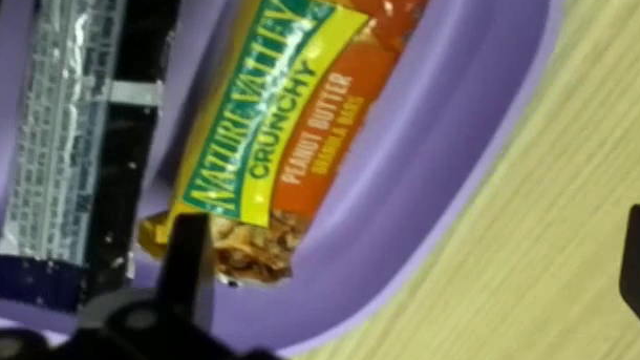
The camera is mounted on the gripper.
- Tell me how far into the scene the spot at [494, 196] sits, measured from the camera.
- 24.6 cm.
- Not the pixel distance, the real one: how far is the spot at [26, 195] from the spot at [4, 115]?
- 2.7 cm.
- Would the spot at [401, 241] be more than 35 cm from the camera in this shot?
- Nope.
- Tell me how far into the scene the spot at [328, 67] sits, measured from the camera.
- 19.1 cm.
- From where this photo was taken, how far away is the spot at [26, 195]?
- 20.3 cm.
